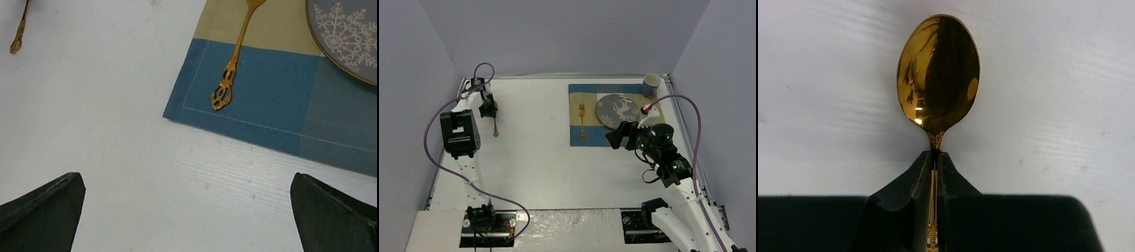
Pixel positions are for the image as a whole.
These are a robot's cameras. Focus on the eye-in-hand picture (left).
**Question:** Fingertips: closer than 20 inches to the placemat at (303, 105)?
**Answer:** yes

